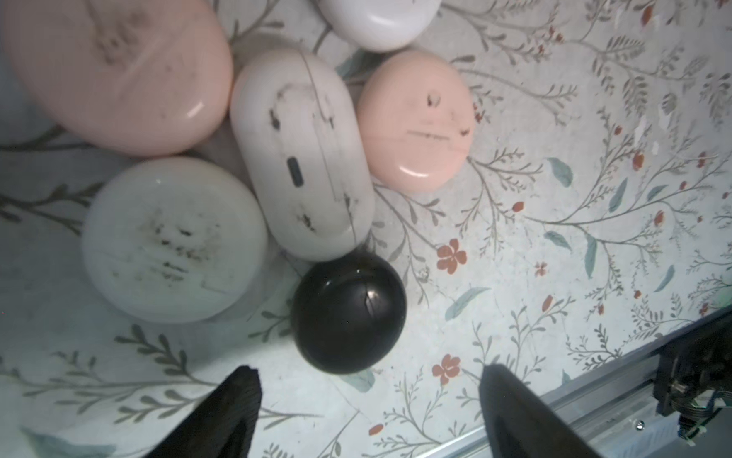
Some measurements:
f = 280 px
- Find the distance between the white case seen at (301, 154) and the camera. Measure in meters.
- 0.085 m
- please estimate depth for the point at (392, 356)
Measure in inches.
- 5.7 in
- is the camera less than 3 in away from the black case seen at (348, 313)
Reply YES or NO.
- NO
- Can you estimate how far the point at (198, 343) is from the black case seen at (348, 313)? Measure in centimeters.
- 5.9 cm
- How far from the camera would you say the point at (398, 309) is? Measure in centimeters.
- 11.6 cm
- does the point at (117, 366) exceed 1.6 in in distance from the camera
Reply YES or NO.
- YES
